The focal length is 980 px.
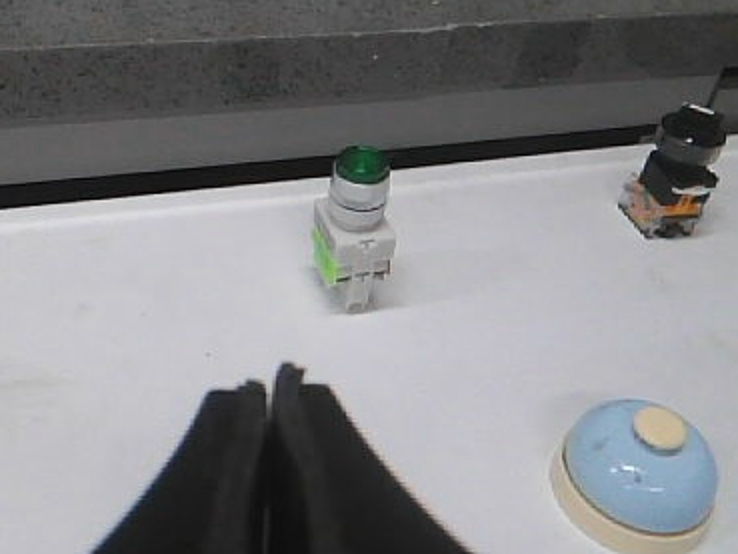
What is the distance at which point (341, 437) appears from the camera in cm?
10.3

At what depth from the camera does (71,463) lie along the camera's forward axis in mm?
391

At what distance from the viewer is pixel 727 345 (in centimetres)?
50.8

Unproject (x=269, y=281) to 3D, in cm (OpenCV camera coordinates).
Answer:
(-5.1, 0.2, 49.5)

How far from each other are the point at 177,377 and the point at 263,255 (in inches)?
3.82

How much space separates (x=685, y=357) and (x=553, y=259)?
8.4 centimetres

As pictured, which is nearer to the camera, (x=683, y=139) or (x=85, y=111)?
(x=85, y=111)

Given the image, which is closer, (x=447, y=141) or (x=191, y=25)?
(x=191, y=25)

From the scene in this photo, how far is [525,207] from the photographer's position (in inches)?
22.68

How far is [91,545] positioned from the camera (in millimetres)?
364

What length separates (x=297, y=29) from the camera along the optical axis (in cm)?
49.7

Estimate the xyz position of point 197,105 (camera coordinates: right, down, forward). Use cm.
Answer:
(-8.9, -8.9, 49.9)

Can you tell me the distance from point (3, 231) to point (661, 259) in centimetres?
35.2

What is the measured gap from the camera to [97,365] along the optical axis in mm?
433

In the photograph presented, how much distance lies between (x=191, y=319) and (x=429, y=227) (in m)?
0.152

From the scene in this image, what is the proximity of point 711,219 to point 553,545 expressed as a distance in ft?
0.880

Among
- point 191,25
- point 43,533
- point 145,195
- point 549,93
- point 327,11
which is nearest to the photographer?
point 43,533

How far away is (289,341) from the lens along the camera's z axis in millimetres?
466

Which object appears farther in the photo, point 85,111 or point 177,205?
point 177,205

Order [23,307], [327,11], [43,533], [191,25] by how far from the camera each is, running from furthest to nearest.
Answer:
[327,11] > [191,25] > [23,307] > [43,533]

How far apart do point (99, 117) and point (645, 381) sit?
301mm

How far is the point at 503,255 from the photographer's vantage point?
0.539 meters

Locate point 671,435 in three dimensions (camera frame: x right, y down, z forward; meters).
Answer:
(0.114, 0.060, 0.396)
